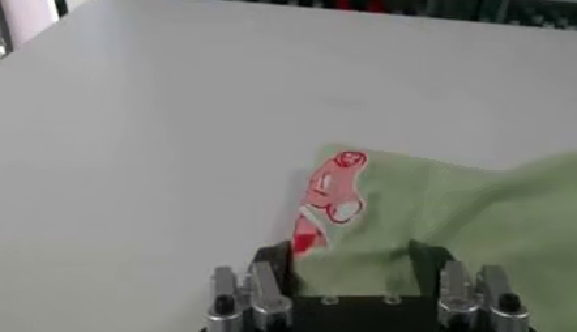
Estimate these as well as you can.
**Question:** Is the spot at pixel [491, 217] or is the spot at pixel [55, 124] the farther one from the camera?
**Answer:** The spot at pixel [55, 124].

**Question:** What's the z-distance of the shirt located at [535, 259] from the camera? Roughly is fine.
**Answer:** 9 in.

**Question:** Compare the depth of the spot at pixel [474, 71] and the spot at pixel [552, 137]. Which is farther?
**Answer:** The spot at pixel [474, 71].

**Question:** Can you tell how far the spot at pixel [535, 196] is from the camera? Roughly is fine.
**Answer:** 10 in.

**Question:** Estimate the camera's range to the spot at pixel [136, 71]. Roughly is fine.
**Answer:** 15 in.

